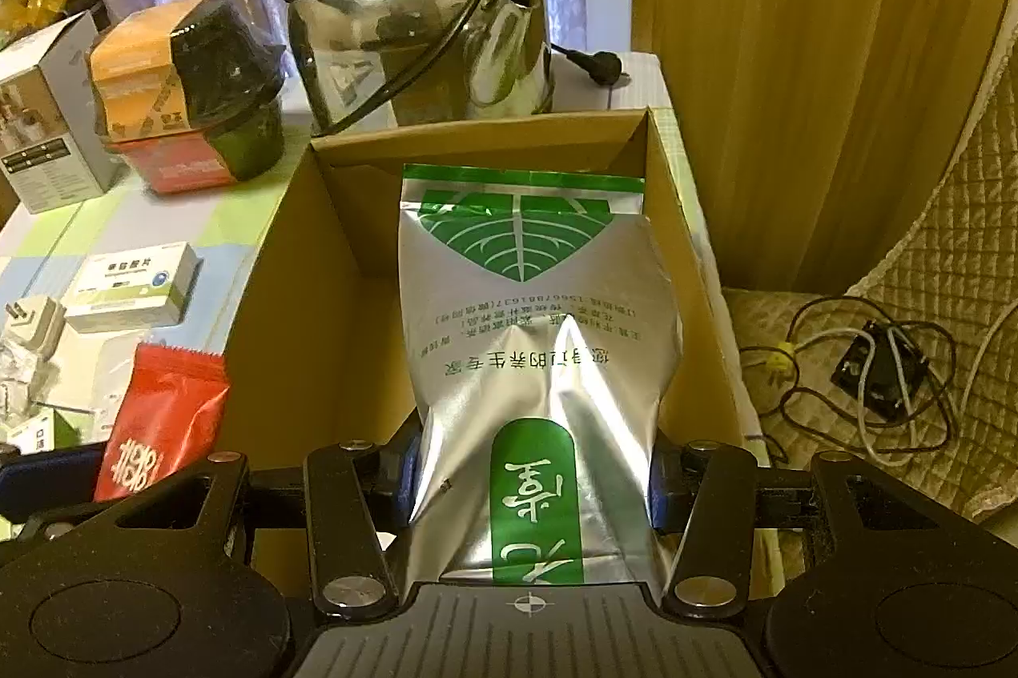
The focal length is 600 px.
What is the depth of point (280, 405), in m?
0.286
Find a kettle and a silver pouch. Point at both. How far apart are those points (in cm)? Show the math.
Kettle: at (420, 19), depth ≈ 40.1 cm
Silver pouch: at (537, 290), depth ≈ 12.8 cm
Difference in the image plane ≈ 20.5 cm
Depth difference = 40.1 - 12.8 = 27.3 cm
Straight-line distance = √(difference in the image plane² + depth difference²) = √(20.5² + 27.3²) = 34.1 cm
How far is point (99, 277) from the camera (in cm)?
43.3
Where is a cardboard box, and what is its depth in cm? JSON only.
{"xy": [30, 102], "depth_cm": 44.2}
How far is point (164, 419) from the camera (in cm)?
13.8
